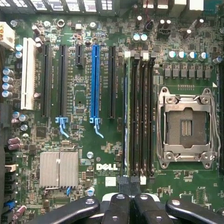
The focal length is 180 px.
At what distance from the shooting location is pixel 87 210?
0.272 ft

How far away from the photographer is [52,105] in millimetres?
236

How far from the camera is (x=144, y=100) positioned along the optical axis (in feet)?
0.77

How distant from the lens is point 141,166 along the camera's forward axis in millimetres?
229

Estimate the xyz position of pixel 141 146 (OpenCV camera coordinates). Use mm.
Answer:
(38, 43, 230)

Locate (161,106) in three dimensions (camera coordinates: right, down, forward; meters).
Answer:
(0.064, -0.007, 0.233)

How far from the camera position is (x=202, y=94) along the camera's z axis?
0.772ft

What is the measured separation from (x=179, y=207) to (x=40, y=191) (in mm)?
198

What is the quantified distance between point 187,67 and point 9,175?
10.29 inches

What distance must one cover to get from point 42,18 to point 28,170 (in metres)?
0.20

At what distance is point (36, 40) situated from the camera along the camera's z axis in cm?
22.9

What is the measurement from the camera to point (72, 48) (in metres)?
0.24

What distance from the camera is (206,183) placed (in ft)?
0.76

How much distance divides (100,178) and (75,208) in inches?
6.06

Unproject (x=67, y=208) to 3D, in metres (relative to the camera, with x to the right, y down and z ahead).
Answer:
(-0.020, 0.044, 0.083)

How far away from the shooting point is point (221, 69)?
9.17 inches

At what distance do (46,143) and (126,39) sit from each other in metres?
0.17

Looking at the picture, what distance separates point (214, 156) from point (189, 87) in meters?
0.10
